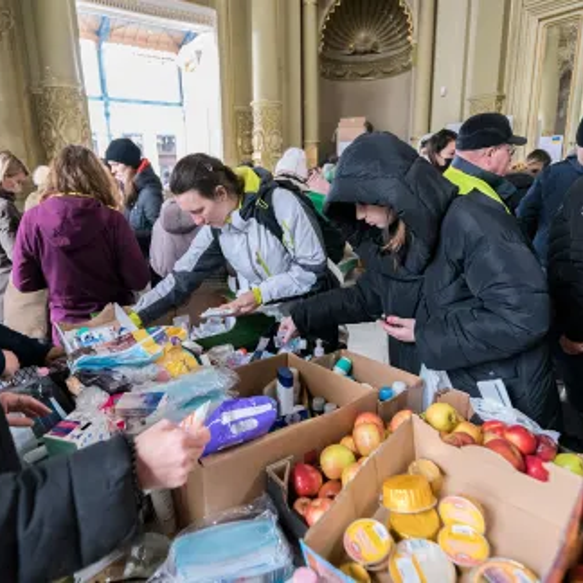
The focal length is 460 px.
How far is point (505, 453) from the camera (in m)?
0.85
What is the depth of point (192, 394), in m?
1.14
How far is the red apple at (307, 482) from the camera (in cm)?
89.6
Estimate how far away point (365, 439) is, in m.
0.97
